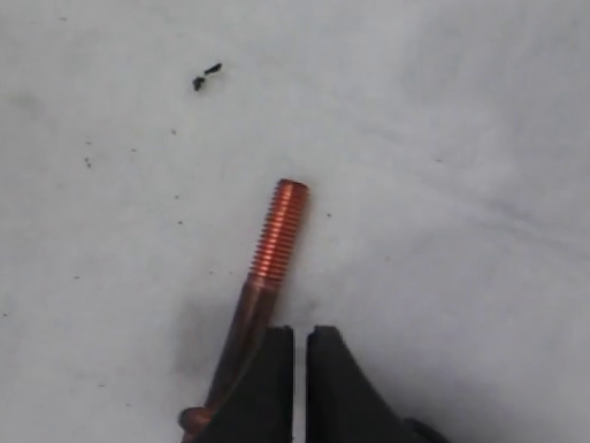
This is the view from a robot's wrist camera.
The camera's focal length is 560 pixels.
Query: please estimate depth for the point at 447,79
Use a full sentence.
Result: Looking through the camera, the point at 447,79 is about 16 cm away.
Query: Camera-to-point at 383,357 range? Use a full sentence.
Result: By my estimate, the point at 383,357 is 16 cm from the camera.
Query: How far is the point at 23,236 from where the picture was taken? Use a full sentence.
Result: The point at 23,236 is at a depth of 16 cm.
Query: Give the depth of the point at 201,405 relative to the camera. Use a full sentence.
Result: The distance from the camera to the point at 201,405 comes out to 16 cm.
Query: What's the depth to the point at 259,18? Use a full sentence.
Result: The z-distance from the camera to the point at 259,18 is 15 cm.
